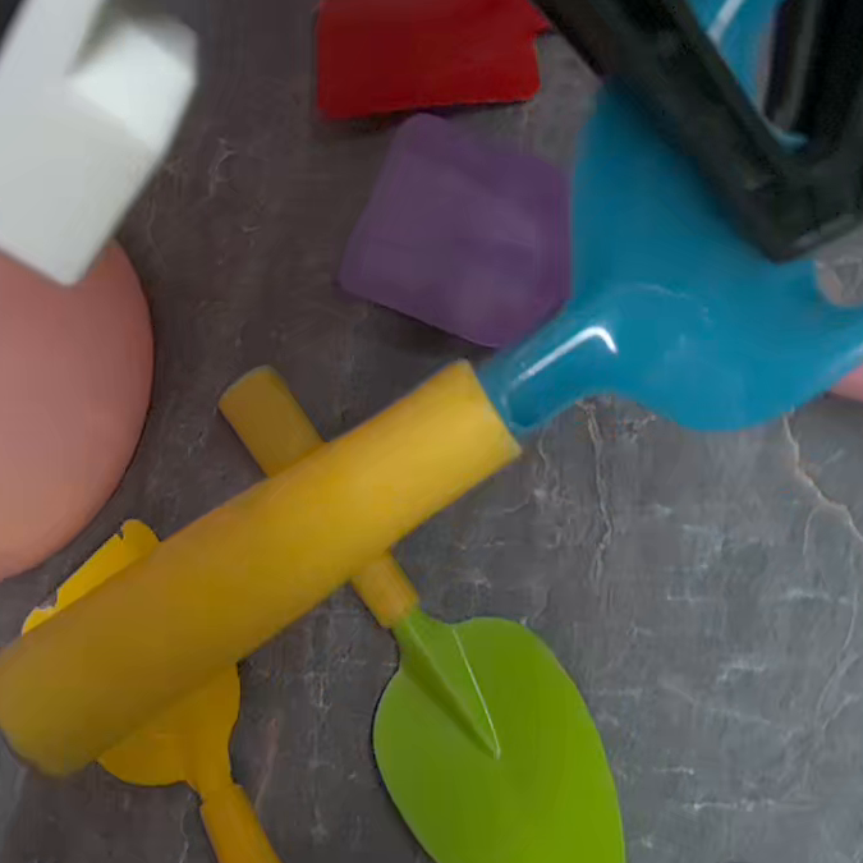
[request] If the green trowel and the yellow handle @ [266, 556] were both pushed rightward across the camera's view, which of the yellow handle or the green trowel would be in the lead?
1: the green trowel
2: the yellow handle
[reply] 1
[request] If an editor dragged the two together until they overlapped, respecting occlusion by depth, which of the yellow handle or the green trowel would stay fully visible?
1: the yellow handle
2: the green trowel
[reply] 1
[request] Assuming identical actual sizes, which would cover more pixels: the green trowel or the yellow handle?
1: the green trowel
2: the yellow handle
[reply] 2
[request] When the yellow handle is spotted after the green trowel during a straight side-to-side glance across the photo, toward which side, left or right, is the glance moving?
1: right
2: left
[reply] 2
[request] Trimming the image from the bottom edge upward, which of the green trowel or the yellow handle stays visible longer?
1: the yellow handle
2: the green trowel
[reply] 1
